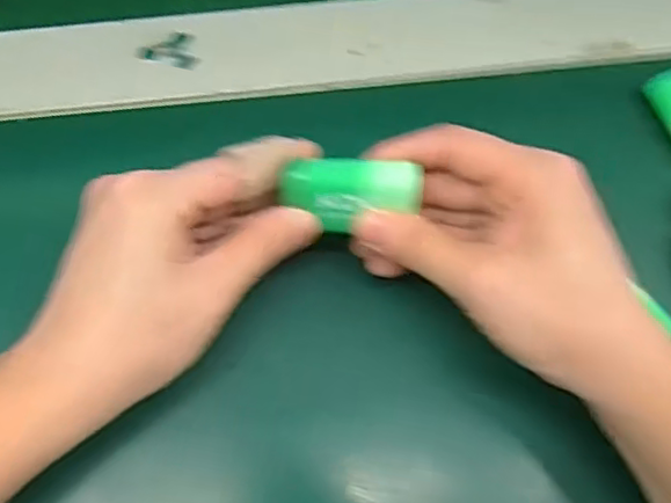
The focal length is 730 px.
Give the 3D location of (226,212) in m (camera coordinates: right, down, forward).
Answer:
(-0.043, -0.016, 0.283)

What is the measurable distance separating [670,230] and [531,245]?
13.6 centimetres

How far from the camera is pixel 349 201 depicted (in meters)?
0.285

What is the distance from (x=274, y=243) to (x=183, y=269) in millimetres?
41

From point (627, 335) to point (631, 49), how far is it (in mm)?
185

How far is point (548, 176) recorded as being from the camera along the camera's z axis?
10.53 inches

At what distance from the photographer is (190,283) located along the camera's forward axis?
24.6cm

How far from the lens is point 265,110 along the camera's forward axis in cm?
37.2

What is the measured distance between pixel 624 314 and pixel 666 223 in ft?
0.409

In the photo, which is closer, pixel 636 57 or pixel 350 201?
pixel 350 201

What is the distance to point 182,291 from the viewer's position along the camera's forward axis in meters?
0.244

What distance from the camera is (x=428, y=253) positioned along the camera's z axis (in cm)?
27.3

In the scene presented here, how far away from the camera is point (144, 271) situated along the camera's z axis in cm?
23.9

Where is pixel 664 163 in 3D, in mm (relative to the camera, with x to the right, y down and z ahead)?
(160, -44, 371)

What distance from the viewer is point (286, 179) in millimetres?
280

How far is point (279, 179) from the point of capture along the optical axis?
0.280 m

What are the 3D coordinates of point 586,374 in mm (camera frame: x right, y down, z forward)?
(84, 41, 259)

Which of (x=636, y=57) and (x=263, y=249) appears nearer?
(x=263, y=249)

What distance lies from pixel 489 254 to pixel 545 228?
2.1cm

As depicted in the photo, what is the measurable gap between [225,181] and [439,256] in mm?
83
